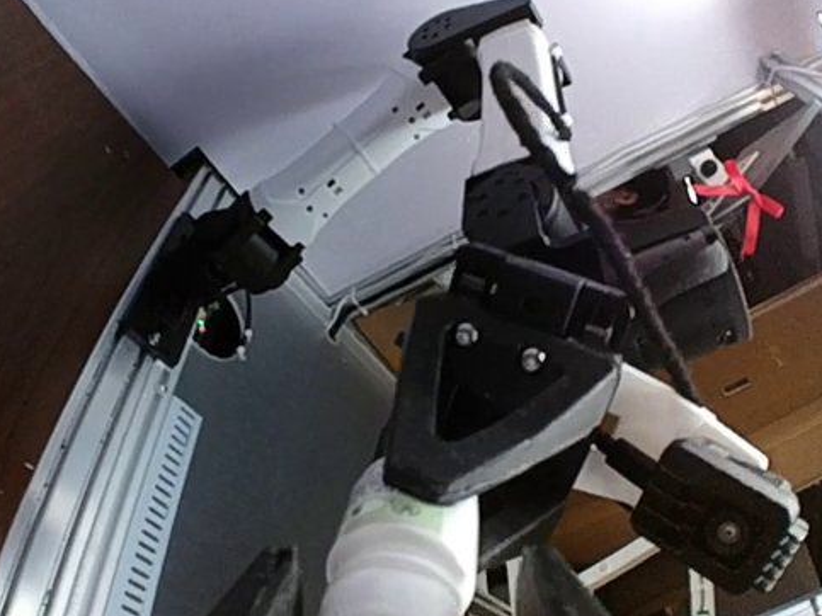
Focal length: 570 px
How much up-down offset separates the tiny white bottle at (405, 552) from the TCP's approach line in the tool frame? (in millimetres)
up by 7
